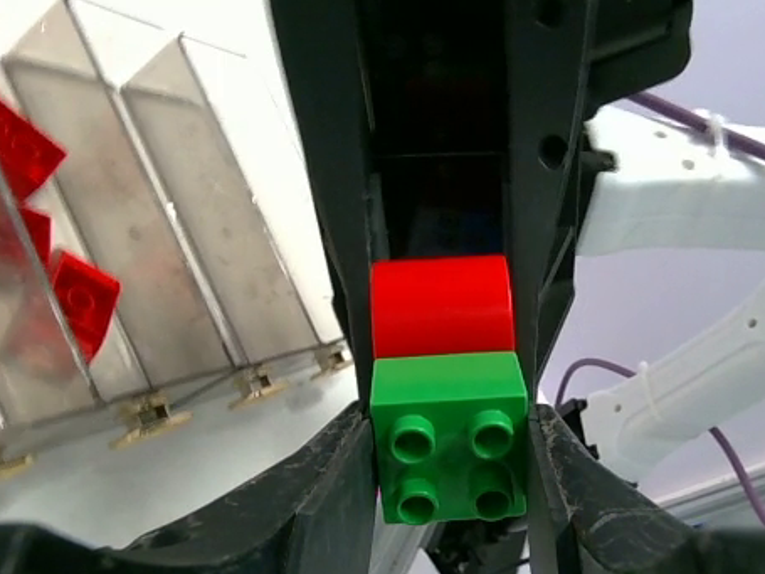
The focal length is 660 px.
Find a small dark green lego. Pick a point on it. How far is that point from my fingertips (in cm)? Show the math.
Where the fingertips would meet: pixel (452, 417), depth ≈ 14.9 cm
Small dark green lego: pixel (449, 413), depth ≈ 13.2 cm
Ahead = object depth − fingertip depth = 13.2 − 14.9 = -1.7 cm
Right of the fingertips ≈ 0.0 cm
Down from the fingertips ≈ -0.3 cm
Total distance = √(ahead² + right² + down²) = √((-1.7)² + 0.0² + (-0.3)²) = 1.7 cm
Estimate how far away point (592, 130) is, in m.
0.313
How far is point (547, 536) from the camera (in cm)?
9.2
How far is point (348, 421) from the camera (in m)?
0.128
